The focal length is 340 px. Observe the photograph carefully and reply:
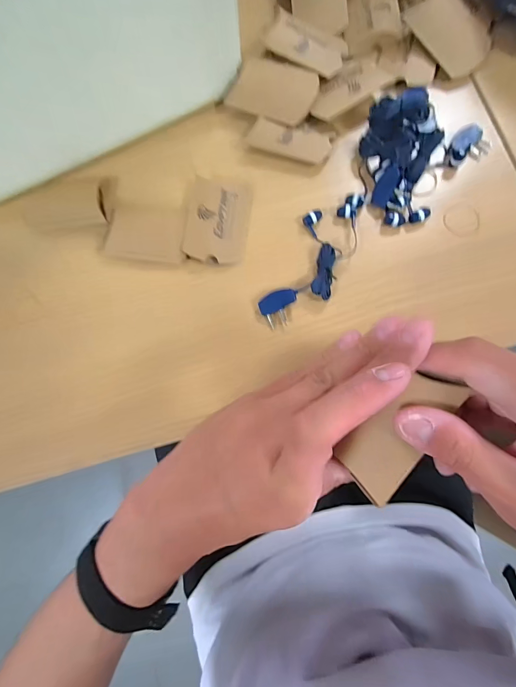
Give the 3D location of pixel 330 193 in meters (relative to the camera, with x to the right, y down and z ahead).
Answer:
(0.072, -0.148, 0.339)

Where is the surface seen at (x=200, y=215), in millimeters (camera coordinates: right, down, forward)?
(-55, -124, 329)

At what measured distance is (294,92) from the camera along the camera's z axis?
34.6 cm

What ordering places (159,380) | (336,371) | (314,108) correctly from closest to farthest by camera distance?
(336,371) → (159,380) → (314,108)

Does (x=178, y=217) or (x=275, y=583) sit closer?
(x=178, y=217)

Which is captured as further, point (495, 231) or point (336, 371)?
point (495, 231)

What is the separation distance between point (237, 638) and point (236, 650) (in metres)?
0.01

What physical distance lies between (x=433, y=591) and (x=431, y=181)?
1.313 ft

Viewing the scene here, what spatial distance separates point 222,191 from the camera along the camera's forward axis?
0.33m

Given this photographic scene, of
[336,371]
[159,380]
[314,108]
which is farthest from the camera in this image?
[314,108]

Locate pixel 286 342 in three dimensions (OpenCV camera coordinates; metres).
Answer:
(0.026, -0.001, 0.315)

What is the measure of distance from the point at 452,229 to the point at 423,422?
25.1cm

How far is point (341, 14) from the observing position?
1.229 ft

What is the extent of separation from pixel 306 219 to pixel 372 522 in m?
0.34

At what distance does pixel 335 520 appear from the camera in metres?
0.40

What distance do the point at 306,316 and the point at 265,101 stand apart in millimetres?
225

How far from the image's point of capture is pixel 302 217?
0.34 metres

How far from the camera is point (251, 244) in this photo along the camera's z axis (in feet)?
1.09

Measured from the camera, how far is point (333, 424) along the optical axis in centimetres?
13.4

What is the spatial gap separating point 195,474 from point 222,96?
1.225 ft

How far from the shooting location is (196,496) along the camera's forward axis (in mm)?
185

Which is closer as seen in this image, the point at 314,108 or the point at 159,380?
the point at 159,380

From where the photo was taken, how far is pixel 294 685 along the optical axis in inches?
11.71
